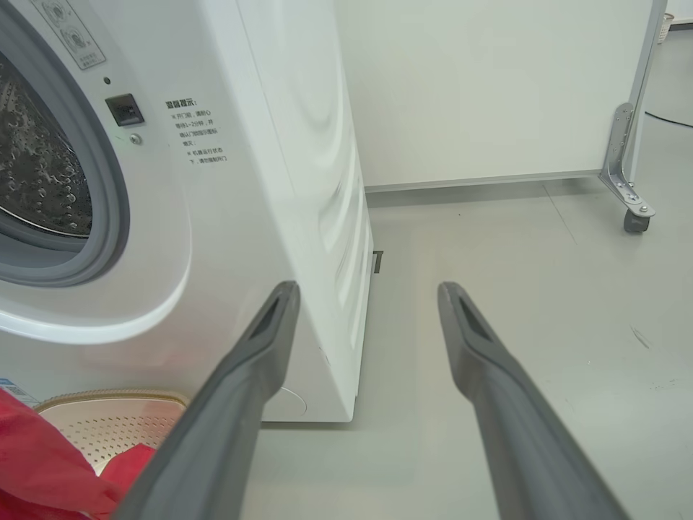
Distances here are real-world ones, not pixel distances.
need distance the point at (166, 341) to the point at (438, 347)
roughly 15.7 inches
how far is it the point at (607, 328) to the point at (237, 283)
I get 22.9 inches.
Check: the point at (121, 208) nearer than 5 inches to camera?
no
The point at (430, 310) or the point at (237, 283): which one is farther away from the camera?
The more distant is the point at (430, 310).
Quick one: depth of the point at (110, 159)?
I'd say 10.7 inches.
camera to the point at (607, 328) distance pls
Maybe 22.0 inches.
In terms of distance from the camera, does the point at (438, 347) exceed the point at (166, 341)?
yes
